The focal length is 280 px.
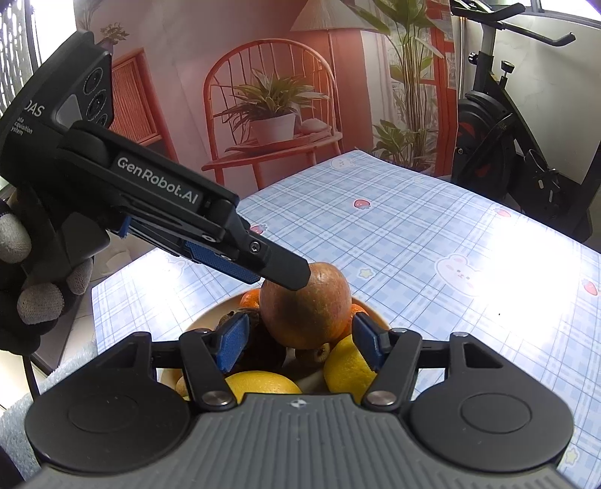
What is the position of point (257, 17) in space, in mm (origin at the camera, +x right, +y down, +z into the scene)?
(-111, -656, 596)

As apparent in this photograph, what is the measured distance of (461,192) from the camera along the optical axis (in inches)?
15.58

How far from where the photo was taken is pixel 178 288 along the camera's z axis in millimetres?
328

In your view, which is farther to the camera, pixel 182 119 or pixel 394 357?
pixel 182 119

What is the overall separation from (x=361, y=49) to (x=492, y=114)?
0.56 metres

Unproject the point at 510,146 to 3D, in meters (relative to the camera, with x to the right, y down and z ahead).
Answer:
(0.798, -0.377, 0.770)

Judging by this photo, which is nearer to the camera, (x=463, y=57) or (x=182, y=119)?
(x=182, y=119)

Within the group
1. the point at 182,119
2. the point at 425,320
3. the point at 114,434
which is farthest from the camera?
the point at 182,119

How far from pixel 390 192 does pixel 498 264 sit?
208mm

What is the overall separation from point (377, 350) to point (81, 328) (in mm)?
1428

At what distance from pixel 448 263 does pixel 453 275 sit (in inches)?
0.74

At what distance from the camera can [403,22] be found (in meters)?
0.66

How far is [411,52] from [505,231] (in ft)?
2.57

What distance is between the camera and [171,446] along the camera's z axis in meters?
0.04

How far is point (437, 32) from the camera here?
68.4cm

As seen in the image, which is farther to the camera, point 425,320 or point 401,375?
point 425,320

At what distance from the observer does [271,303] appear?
0.17m

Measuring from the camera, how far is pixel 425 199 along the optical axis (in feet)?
1.28

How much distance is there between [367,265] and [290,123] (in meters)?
0.66

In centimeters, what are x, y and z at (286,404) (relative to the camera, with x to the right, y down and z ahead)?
(-0.2, 3.5, 5.6)

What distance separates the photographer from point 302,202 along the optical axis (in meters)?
0.44

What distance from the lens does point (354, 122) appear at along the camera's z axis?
2.816 ft

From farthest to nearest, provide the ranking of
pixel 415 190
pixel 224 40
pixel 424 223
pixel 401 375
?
pixel 224 40 > pixel 415 190 > pixel 424 223 > pixel 401 375
